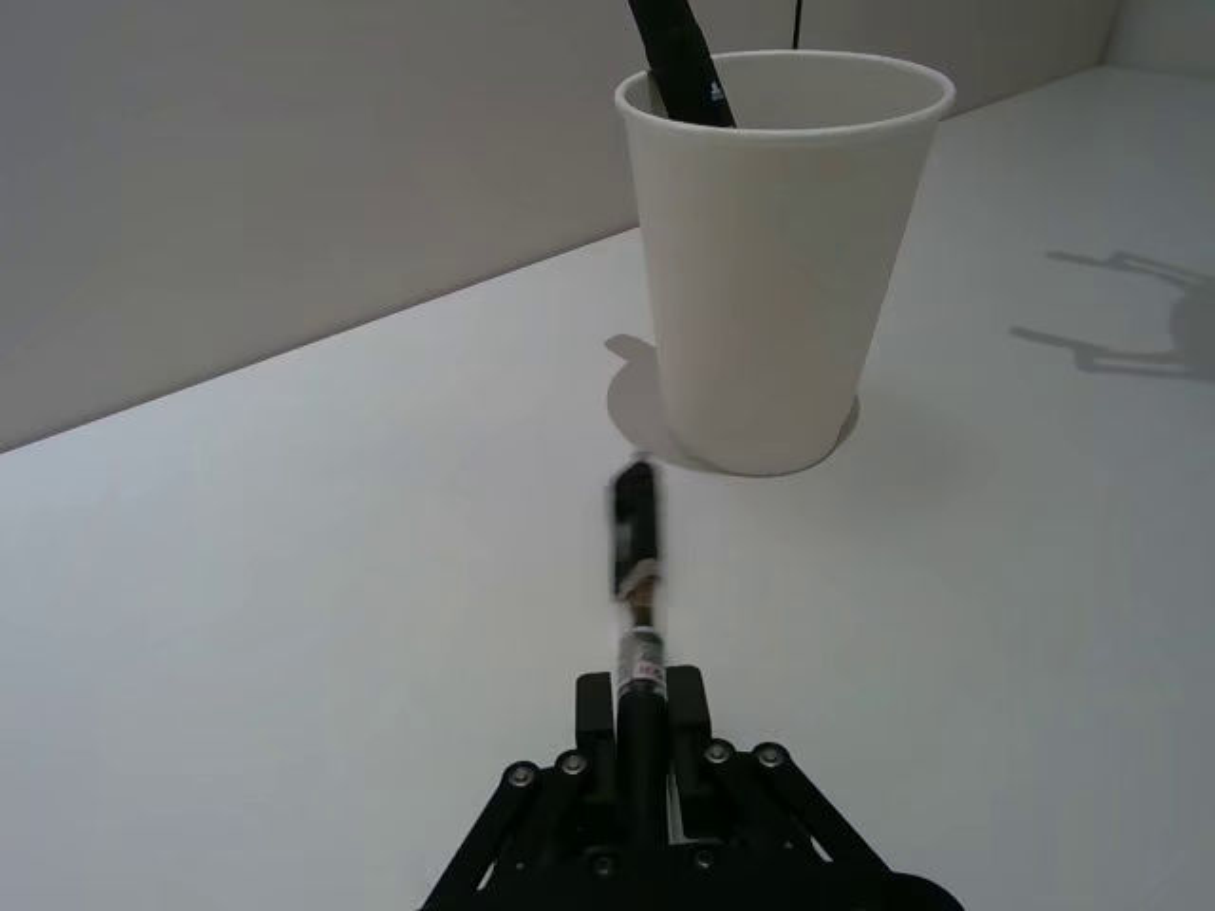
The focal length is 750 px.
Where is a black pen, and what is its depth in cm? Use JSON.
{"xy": [680, 67], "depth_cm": 21.1}
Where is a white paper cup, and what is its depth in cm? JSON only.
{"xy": [773, 219], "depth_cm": 18.4}
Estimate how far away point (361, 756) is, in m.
0.179
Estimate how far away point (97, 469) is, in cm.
27.4
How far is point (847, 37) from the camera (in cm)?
46.2
